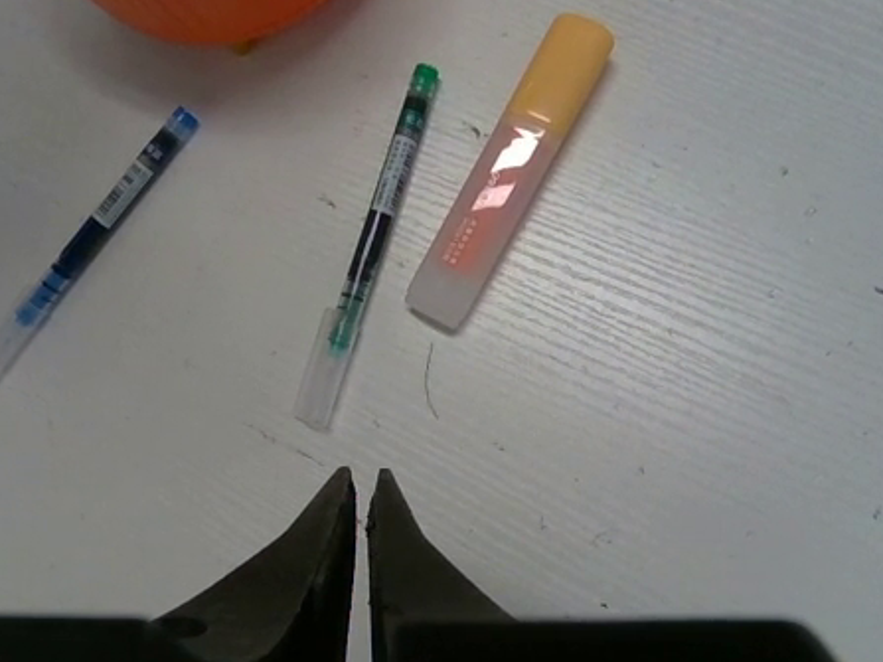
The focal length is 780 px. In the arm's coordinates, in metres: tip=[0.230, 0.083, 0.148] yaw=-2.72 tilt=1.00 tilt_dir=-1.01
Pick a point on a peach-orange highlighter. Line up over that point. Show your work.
Peach-orange highlighter: at (567, 64)
Going straight down, the gripper lands at: (461, 483)
Error right in the image ~ 0.041 m
Error up in the image ~ 0.145 m
Image right, in the arm's axes = (cos(yaw), sin(yaw)) = (cos(-2.72), sin(-2.72)) = (-0.912, -0.409)
Image up, in the arm's axes = (-sin(yaw), cos(yaw)) = (0.409, -0.912)
Move = error right * image right + error up * image up = 0.041 * (-0.912, -0.409) + 0.145 * (0.409, -0.912) = (0.022, -0.149) m
Goal = tip + move = (0.230, 0.083) + (0.022, -0.149) = (0.252, -0.066) m
Length of the move = sqrt(0.022**2 + (-0.149)**2) = 0.151 m
Lined up to begin with (within 0.02 m)? 0.151 >= 0.02, so no
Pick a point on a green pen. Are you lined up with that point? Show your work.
Green pen: at (340, 329)
Going straight down, the gripper lands at: (461, 483)
Error right in the image ~ -0.044 m
Error up in the image ~ 0.057 m
Image right, in the arm's axes = (cos(yaw), sin(yaw)) = (cos(-2.72), sin(-2.72)) = (-0.912, -0.409)
Image up, in the arm's axes = (-sin(yaw), cos(yaw)) = (0.409, -0.912)
Move = error right * image right + error up * image up = -0.044 * (-0.912, -0.409) + 0.057 * (0.409, -0.912) = (0.063, -0.034) m
Goal = tip + move = (0.230, 0.083) + (0.063, -0.034) = (0.293, 0.049) m
Length of the move = sqrt(0.063**2 + (-0.034)**2) = 0.072 m
Lined up (within 0.02 m)? 0.072 >= 0.02, so no
